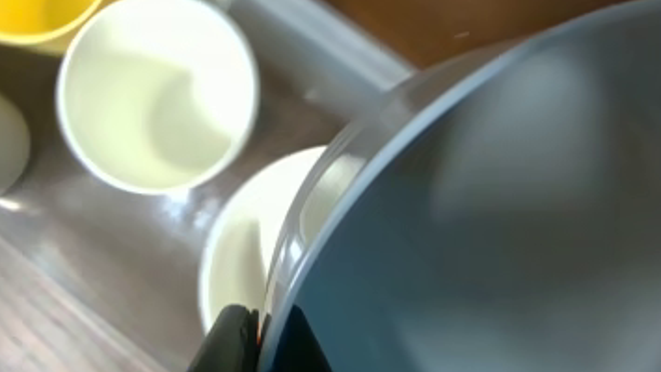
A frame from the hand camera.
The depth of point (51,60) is 30 centimeters.
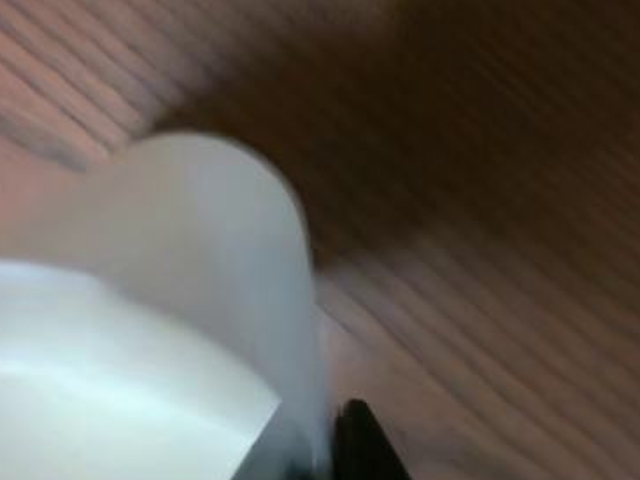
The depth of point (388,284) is 16 centimeters.
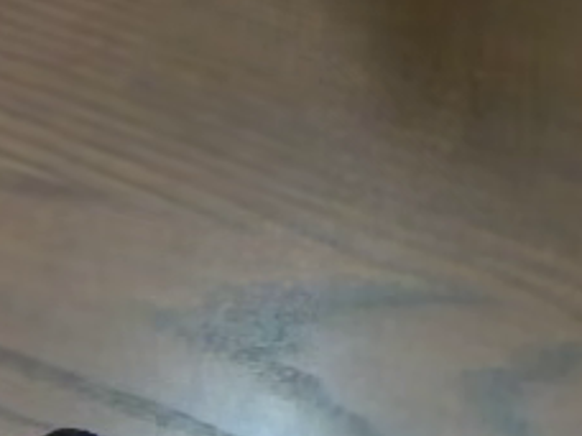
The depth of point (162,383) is 32 centimeters.
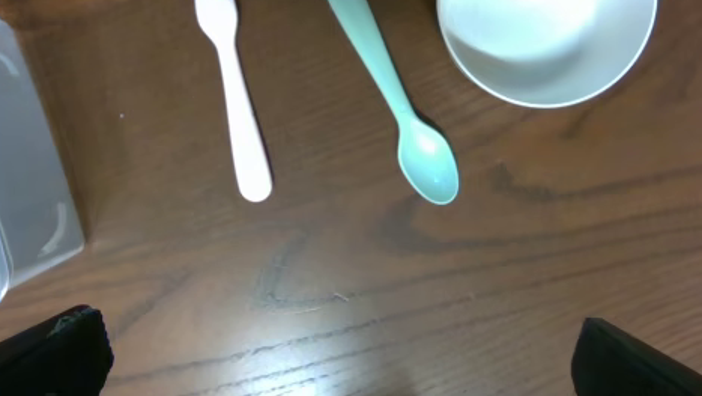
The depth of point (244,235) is 32 centimeters.
